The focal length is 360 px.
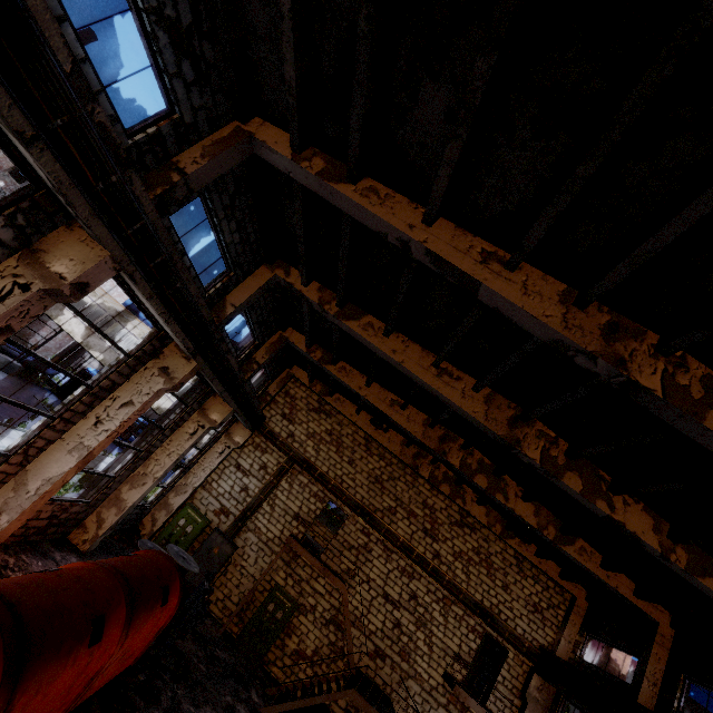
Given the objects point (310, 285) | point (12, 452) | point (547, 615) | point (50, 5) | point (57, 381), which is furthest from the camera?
point (57, 381)

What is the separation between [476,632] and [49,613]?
647 inches

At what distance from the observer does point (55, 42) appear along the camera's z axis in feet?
12.3

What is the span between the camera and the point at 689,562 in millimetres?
8898

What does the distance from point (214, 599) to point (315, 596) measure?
429 cm

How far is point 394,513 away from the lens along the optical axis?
17.2m

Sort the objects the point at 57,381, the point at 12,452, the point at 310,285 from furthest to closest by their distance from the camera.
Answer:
the point at 57,381
the point at 310,285
the point at 12,452

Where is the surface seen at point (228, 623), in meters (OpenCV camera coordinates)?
(-4.94, 10.33, 13.80)

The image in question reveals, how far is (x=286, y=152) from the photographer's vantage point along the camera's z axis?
23.2 feet

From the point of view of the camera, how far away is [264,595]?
15406 mm

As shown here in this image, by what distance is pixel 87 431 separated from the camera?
8.80 metres

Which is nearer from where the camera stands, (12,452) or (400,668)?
(12,452)

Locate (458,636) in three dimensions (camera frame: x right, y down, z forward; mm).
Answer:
(4423, 12157, 15469)

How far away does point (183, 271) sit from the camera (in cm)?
728

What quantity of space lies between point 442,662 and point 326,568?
20.9ft

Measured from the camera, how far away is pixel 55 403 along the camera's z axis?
26.3m

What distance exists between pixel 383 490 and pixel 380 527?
5.43 feet

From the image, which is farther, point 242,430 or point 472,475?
point 242,430

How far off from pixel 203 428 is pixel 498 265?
11.8m

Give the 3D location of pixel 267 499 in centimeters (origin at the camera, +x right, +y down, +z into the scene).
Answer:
(-422, 681, 1697)

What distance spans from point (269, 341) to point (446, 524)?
12.1 m

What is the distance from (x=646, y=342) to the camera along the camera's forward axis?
6004 millimetres

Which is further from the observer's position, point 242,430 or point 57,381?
point 57,381
